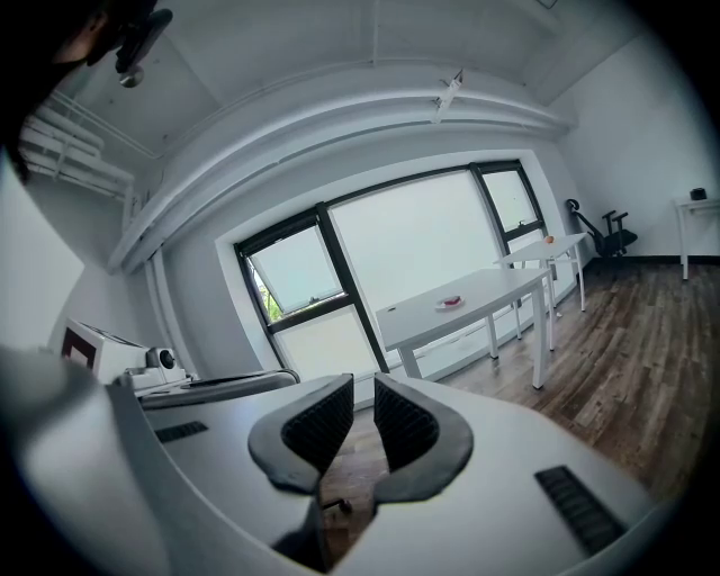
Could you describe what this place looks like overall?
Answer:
It's a bright, mostly white room with a wood-look floor, exposed pipes along the ceiling and dark-framed windows covered by pale blinds. White tables stand near the windows with a few small items on them, and a dark piece of equipment sits in the far corner. A gripper with dark jaws fills the foreground.
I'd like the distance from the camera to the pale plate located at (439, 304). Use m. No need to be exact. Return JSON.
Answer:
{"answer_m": 0.8}
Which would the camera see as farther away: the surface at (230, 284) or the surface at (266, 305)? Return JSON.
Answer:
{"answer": "surface at (266, 305)"}
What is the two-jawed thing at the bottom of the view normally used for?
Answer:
Gripping and picking up objects
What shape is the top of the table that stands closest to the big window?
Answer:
A long rectangle
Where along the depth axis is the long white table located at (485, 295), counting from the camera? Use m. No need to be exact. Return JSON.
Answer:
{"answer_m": 0.7}
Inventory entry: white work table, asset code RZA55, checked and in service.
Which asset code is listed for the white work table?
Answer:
The white work table's asset code is RZA55.
